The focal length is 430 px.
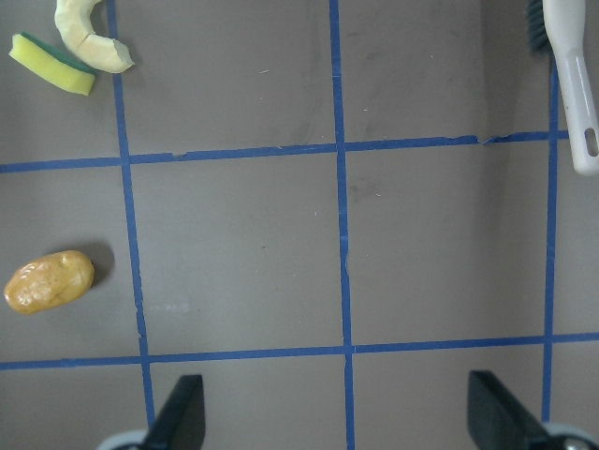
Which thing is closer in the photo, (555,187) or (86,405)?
(555,187)

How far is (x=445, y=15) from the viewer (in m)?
0.466

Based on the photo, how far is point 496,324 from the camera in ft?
1.681

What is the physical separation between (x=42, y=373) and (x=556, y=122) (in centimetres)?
66.9

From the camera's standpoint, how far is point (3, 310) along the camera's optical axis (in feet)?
1.699

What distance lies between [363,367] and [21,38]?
0.509 meters

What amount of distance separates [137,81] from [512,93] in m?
0.414

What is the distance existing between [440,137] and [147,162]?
1.084ft

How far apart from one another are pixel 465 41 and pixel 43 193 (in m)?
0.502

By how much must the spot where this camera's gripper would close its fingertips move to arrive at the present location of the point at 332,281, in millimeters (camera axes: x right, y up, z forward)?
(25, -7, 347)

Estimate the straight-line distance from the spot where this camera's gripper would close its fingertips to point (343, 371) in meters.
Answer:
0.382

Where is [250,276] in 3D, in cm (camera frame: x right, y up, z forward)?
(-5.9, -5.8, 50.8)

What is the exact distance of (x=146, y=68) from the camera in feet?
1.572

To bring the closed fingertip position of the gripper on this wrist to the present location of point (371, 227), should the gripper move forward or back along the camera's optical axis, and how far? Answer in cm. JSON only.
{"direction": "forward", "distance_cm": 33.8}

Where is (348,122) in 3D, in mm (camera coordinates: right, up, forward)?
(53, 116, 483)

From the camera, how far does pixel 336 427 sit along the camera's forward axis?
20.95 inches

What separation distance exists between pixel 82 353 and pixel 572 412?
0.599m

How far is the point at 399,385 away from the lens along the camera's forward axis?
1.718 ft

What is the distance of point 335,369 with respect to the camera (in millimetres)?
522

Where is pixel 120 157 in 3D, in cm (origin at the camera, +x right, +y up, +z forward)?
(-20.4, 7.8, 49.2)

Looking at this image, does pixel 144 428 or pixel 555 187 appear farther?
pixel 144 428

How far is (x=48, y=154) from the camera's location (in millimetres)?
493

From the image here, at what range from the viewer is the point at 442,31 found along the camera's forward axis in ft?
1.538

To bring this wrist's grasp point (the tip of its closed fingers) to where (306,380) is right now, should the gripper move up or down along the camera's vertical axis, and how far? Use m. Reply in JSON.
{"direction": "down", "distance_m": 0.127}
